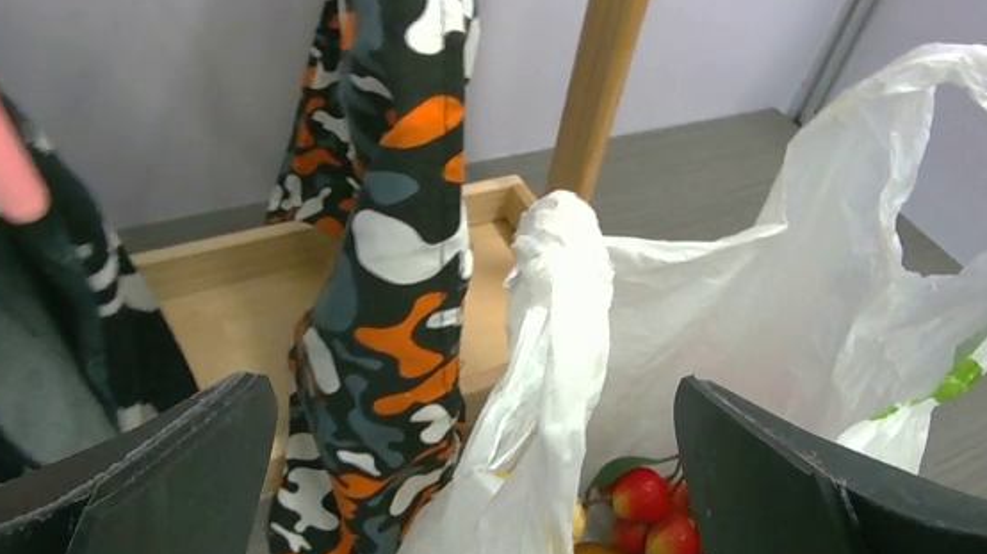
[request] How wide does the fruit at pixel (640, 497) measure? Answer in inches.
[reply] Approximately 1.4 inches.
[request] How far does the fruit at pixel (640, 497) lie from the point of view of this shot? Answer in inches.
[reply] Approximately 17.9 inches.
